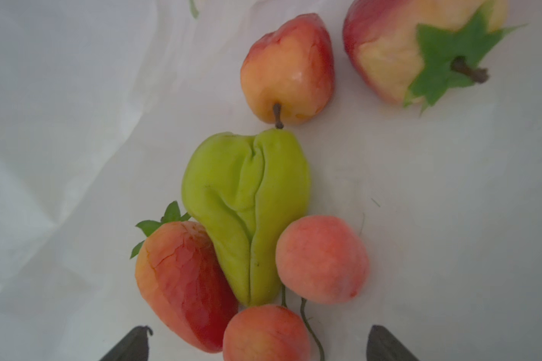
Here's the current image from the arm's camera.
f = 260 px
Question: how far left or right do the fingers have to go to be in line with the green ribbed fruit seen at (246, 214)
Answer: right: 0.5 centimeters

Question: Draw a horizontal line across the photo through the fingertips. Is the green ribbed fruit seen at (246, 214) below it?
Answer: no

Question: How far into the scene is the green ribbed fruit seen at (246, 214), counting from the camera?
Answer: ~12.3 centimeters

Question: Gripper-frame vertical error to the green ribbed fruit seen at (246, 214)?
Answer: up: 2.3 centimeters

